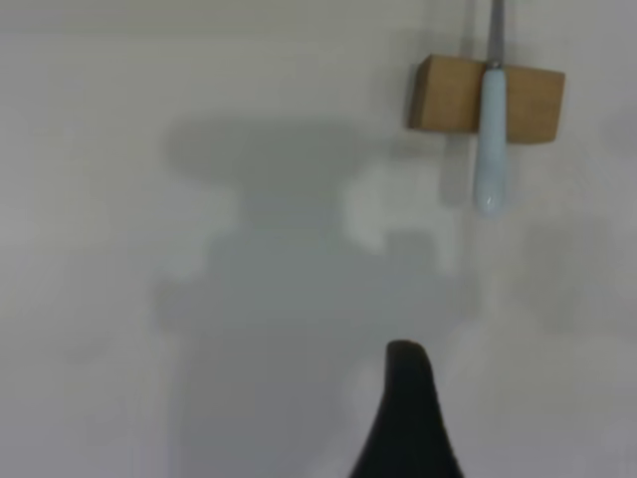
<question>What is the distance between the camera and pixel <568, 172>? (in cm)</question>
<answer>Close to 30.2 centimetres.</answer>
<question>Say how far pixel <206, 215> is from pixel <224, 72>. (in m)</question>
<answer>I get 0.068 metres.</answer>
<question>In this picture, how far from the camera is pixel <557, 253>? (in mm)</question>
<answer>Around 304 millimetres.</answer>
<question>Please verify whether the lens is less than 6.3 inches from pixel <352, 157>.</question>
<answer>No</answer>
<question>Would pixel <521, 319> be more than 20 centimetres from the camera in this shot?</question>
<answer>Yes</answer>
